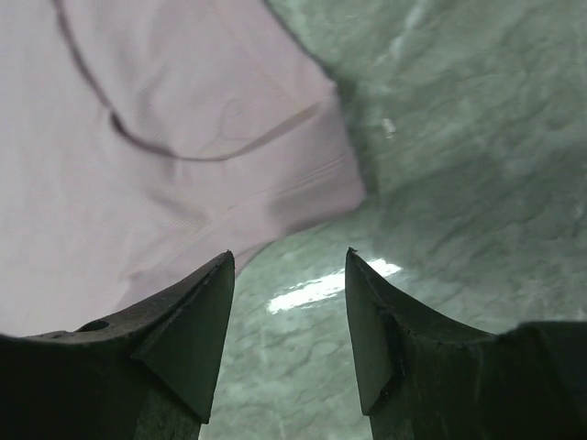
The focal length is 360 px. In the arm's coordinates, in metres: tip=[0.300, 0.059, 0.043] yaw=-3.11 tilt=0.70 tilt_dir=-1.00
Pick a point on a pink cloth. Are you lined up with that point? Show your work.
Pink cloth: pixel (174, 133)
Where the gripper would land if it went straight down: (320, 235)
Gap right in the image ~ -0.088 m
Gap up in the image ~ 0.048 m
Image right, in the arm's axes = (cos(yaw), sin(yaw)) = (cos(-3.11), sin(-3.11)) = (-1.000, -0.032)
Image up, in the arm's axes = (-sin(yaw), cos(yaw)) = (0.032, -1.000)
Move = gap right * image right + gap up * image up = -0.088 * (-1.000, -0.032) + 0.048 * (0.032, -1.000) = (0.090, -0.045) m
Target = tip + move = (0.300, 0.059) + (0.090, -0.045) = (0.390, 0.014) m
Length of the move = sqrt(0.090**2 + (-0.045)**2) = 0.101 m
Lined up (within 0.02 m)? 0.101 >= 0.02, so no
